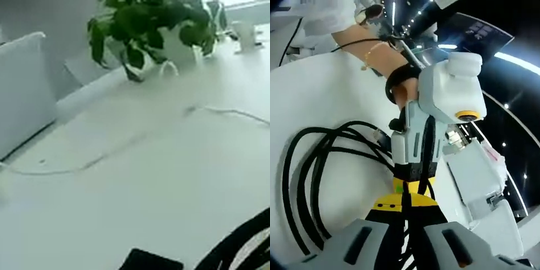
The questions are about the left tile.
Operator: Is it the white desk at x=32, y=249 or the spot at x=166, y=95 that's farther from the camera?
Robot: the spot at x=166, y=95
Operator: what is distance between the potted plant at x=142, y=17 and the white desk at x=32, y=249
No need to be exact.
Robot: 65 cm
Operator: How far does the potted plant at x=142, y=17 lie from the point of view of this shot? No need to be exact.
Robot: 72 cm
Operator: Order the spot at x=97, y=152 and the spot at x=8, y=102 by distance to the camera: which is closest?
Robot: the spot at x=97, y=152
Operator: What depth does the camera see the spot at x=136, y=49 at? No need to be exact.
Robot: 83 cm
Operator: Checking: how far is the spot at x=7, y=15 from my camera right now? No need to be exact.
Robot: 363 cm
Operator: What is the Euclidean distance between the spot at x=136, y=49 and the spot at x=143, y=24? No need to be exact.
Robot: 11 cm
